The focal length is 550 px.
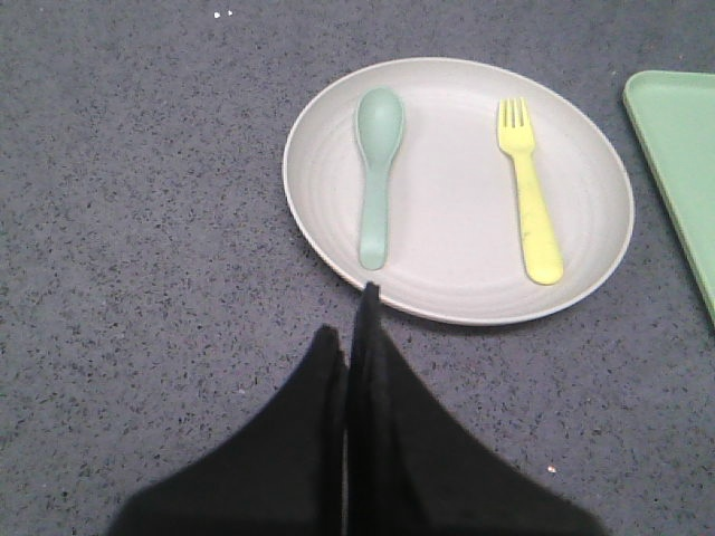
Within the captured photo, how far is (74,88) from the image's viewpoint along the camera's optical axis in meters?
0.426

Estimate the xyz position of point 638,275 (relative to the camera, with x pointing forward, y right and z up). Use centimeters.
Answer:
(35.8, 18.2, -2.1)

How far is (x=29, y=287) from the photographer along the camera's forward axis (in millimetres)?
324

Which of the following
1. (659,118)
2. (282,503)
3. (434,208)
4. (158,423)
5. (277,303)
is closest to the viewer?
(282,503)

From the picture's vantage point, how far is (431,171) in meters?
0.396

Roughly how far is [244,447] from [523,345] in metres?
0.277

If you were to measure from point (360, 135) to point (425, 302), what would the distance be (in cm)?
13.7

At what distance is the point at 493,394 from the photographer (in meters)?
0.304

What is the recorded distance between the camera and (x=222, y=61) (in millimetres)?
458

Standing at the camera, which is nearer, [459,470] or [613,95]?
[459,470]

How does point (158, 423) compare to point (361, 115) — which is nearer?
point (158, 423)

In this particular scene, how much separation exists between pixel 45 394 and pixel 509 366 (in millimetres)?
252

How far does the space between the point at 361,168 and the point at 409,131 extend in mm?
52

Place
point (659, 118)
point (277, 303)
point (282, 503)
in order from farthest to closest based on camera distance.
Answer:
point (659, 118) → point (277, 303) → point (282, 503)

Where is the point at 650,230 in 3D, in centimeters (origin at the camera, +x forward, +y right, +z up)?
(38.1, 20.2, 0.9)

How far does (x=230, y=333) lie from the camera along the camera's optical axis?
1.034 ft

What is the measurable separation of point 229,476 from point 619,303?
333 millimetres

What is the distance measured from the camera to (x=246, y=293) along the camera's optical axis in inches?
13.03

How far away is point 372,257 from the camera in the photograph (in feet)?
1.120

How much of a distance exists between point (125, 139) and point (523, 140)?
29.0cm

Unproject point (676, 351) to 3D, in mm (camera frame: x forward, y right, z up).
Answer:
(326, 188, -64)

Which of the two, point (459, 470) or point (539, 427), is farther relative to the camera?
point (539, 427)

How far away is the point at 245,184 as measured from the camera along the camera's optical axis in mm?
382
